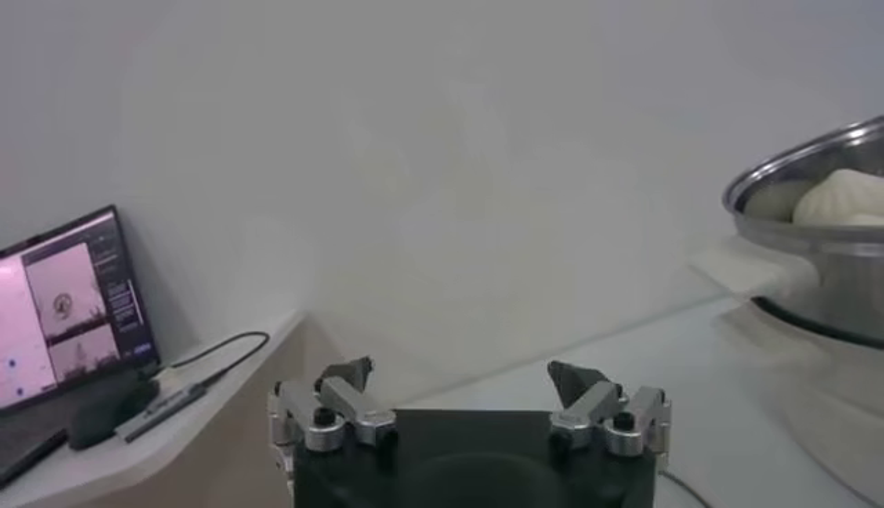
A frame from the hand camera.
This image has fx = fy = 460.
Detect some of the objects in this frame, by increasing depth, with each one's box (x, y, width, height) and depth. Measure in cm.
metal steamer pot: [724, 116, 160, 232]; 26.1 cm
black computer mouse: [68, 380, 91, 70]; 44.0 cm
laptop: [0, 206, 159, 283]; 67.5 cm

